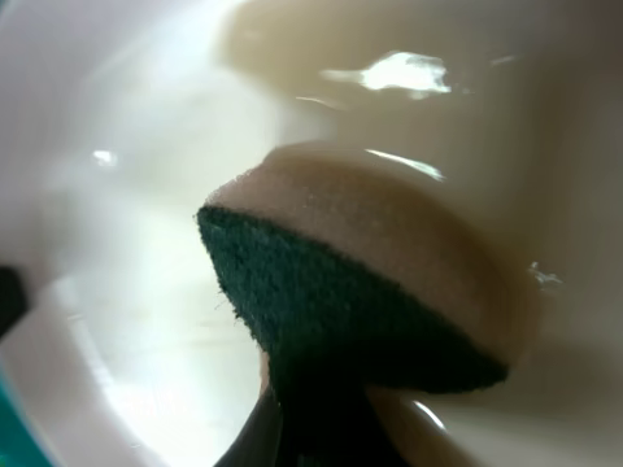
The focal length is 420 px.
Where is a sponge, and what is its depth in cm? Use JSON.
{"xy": [366, 289], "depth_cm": 7.6}
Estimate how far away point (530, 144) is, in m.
0.068
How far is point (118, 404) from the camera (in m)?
0.140
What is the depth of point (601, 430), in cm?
8.0
